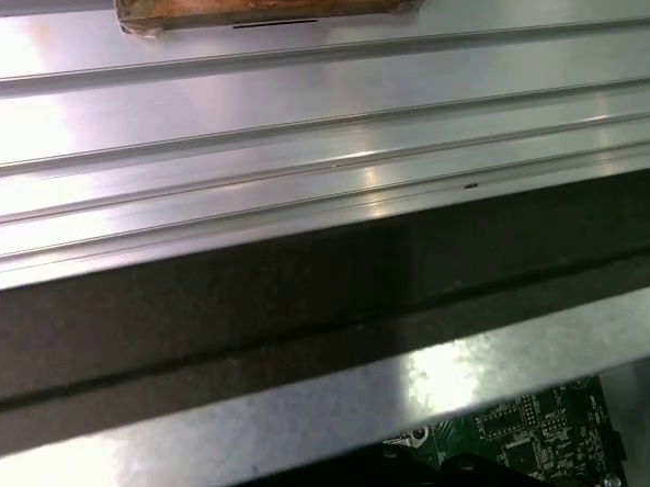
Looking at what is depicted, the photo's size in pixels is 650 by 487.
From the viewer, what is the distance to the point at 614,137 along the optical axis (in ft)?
0.869

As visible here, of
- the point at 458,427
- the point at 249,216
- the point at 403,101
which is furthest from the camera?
the point at 403,101

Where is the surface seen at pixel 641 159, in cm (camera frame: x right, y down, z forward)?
(19.7, -5.2, 26.7)

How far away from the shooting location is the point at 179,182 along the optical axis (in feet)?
0.688

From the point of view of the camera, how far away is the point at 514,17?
10.10 inches

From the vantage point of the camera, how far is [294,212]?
0.727 ft

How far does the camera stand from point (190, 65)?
0.216m

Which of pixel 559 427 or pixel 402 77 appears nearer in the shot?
pixel 559 427

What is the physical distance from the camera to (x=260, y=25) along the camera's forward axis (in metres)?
0.224

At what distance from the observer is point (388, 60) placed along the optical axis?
0.783ft

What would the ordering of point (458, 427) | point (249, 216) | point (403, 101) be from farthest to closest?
point (403, 101)
point (249, 216)
point (458, 427)

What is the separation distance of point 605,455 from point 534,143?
0.167m

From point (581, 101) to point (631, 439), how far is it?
0.632ft

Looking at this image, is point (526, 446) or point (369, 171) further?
point (369, 171)

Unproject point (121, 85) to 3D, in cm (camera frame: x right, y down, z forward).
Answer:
(-9.8, -7.6, 20.9)

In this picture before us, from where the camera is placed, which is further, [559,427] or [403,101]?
[403,101]

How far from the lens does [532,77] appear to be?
0.838ft

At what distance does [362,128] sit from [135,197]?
119 millimetres

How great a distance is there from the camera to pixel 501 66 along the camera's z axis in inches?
9.93

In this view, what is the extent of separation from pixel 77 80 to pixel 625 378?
0.314 meters

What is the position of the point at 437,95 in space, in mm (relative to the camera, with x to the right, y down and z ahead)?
(63, -82, 241)

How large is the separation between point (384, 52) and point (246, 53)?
75 millimetres

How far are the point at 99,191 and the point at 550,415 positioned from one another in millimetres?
235
